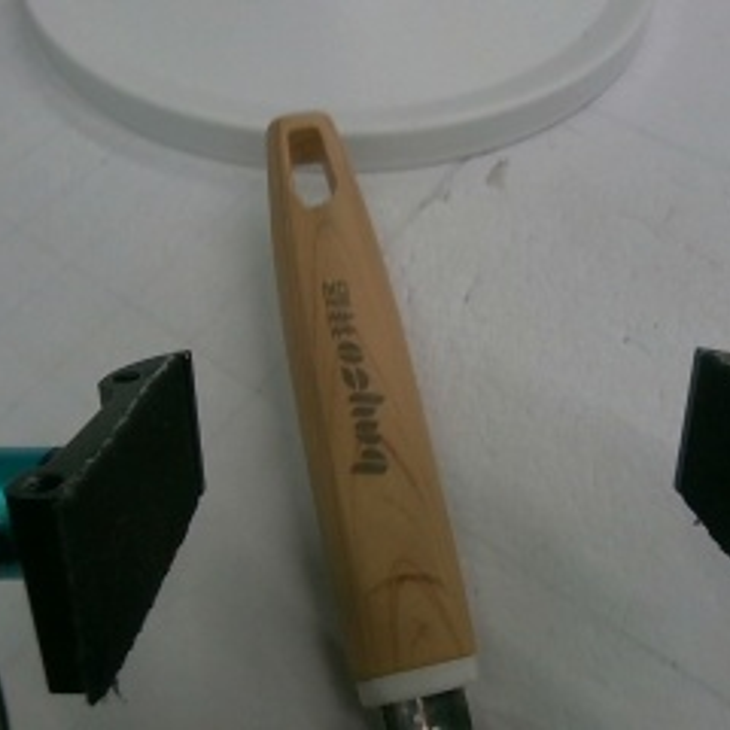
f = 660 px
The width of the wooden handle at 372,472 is 2.1 cm.
